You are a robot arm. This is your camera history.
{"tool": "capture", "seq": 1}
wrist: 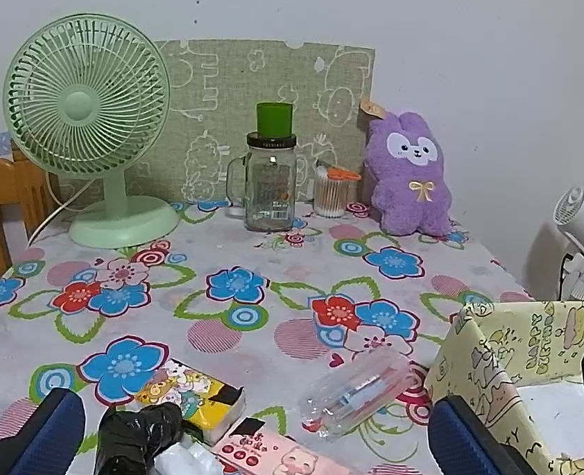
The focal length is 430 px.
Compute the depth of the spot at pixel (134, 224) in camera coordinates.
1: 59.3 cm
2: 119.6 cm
1: 59.3 cm

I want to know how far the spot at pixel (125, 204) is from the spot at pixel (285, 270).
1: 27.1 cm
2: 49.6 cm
1: 27.1 cm

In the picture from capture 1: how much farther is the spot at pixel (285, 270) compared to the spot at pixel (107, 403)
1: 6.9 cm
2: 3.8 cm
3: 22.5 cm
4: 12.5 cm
3: 22.5 cm

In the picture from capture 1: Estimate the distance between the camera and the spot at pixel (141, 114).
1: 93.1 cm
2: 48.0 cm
2: 48.0 cm

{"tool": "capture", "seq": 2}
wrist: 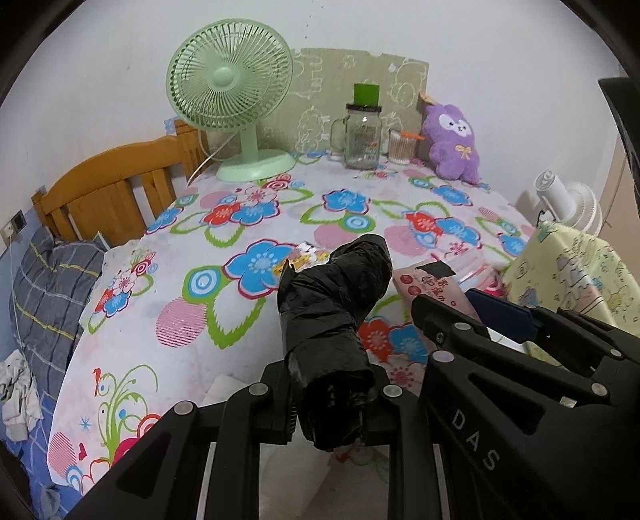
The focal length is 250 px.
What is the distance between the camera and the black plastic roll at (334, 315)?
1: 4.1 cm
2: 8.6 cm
2: 8.6 cm

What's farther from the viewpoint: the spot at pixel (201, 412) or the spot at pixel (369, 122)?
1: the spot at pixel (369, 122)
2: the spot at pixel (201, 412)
1: the spot at pixel (369, 122)

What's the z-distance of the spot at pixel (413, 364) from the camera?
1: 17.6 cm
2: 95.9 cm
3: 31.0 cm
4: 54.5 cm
1: 17.6 cm

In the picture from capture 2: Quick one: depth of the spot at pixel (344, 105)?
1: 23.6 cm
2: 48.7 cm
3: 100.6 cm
2: 48.7 cm

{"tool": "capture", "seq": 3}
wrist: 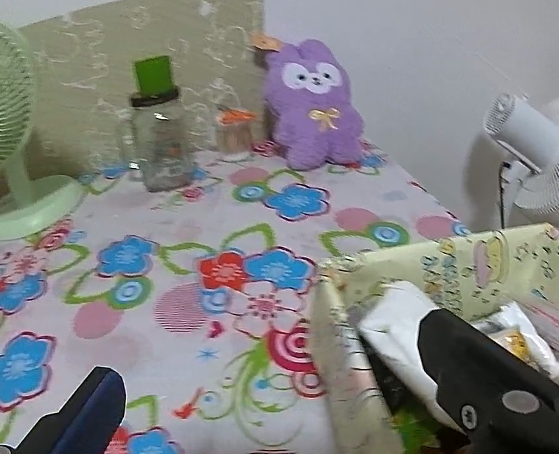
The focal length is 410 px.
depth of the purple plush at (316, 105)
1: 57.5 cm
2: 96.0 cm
1: 57.5 cm

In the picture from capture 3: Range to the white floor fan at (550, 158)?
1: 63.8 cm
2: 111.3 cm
1: 63.8 cm

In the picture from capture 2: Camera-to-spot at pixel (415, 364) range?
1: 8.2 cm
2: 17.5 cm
2: 17.5 cm

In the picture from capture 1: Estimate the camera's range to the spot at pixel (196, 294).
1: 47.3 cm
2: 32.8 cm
1: 47.3 cm

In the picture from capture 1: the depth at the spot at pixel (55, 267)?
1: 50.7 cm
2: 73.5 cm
1: 50.7 cm

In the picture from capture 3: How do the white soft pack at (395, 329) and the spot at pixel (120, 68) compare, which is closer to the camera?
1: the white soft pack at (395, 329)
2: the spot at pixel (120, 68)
1: the white soft pack at (395, 329)

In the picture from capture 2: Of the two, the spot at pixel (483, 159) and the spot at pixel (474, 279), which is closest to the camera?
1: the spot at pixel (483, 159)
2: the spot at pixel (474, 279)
2: the spot at pixel (474, 279)

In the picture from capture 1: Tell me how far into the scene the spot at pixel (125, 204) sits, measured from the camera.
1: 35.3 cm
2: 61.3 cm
2: 61.3 cm

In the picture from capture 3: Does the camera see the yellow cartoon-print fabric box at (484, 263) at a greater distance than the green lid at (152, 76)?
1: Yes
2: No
2: No

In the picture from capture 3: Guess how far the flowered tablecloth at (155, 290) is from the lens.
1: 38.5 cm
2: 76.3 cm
1: 38.5 cm

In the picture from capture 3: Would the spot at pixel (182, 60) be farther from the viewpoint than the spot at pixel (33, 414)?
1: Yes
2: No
1: Yes

